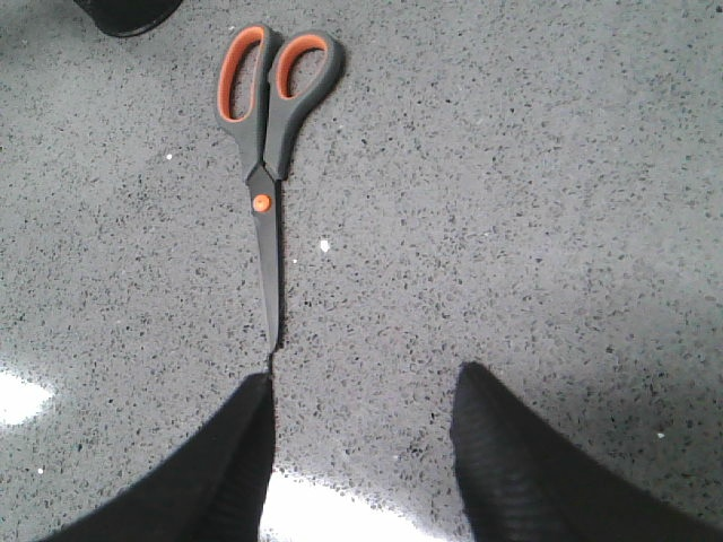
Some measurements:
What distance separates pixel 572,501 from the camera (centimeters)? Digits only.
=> 7
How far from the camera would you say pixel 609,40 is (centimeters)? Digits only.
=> 28
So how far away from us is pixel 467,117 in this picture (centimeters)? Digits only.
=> 29
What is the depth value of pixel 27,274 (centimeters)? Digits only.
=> 34
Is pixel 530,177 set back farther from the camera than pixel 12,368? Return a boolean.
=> false
